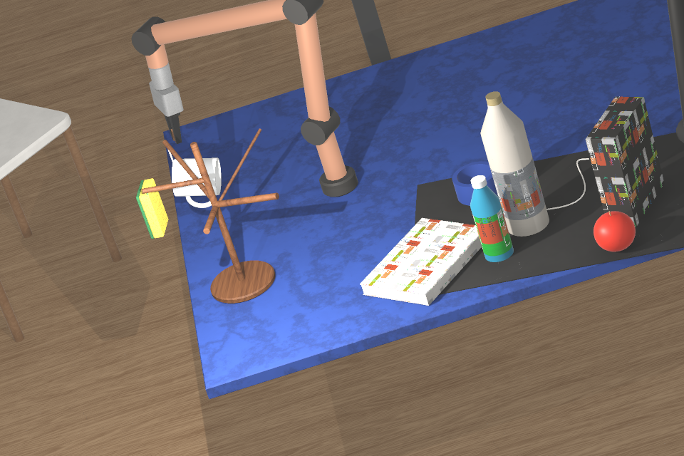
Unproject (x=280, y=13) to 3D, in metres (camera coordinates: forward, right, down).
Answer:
(4.864, -0.129, -0.447)

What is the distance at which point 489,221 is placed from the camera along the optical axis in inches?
182.74

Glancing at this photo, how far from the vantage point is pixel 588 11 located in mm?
5485

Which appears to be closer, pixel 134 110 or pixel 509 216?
pixel 509 216

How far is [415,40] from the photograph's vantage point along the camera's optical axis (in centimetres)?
698.3

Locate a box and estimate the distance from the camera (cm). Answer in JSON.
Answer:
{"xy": [625, 158], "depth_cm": 460.2}

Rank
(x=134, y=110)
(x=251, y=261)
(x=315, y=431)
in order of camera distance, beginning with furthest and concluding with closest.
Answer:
(x=134, y=110) > (x=315, y=431) > (x=251, y=261)

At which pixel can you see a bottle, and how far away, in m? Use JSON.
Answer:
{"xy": [490, 221], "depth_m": 4.643}

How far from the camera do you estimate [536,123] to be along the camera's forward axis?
5115mm

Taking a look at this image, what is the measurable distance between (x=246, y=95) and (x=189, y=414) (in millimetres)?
1571

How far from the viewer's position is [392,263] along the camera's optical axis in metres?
4.75

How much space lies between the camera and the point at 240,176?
5.28 metres

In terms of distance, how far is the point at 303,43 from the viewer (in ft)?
16.01

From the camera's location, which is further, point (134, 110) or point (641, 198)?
point (134, 110)

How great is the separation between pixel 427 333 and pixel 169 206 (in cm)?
115.9

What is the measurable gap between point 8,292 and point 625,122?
7.727 feet

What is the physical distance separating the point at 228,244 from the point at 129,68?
8.604 ft

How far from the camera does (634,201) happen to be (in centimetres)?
464.6

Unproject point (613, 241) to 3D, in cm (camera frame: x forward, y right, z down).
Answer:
(456.4, 53.2, 2.6)
